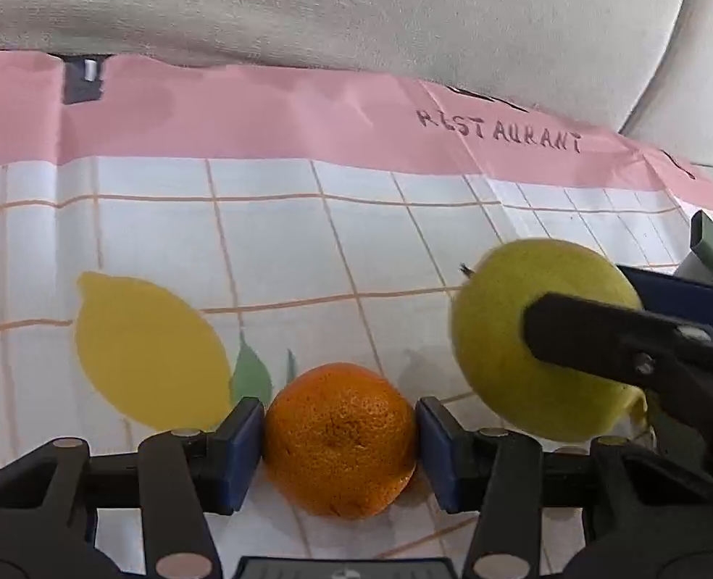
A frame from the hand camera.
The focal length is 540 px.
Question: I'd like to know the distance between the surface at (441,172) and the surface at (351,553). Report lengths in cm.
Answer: Measured in 3D, the distance from the surface at (441,172) to the surface at (351,553) is 20.2 cm.

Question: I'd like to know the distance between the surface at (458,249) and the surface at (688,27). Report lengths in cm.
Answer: Measured in 3D, the distance from the surface at (458,249) to the surface at (688,27) is 46.1 cm.

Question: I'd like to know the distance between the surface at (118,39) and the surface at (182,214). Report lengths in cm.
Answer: Measured in 3D, the distance from the surface at (118,39) to the surface at (182,214) is 14.2 cm.

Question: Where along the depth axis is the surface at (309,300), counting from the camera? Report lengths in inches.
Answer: The surface at (309,300) has a depth from the camera of 8.1 in.

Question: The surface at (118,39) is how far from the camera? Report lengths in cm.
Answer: The surface at (118,39) has a depth from the camera of 25.9 cm.

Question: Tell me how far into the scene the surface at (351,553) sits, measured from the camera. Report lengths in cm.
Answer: The camera is separated from the surface at (351,553) by 16.4 cm.

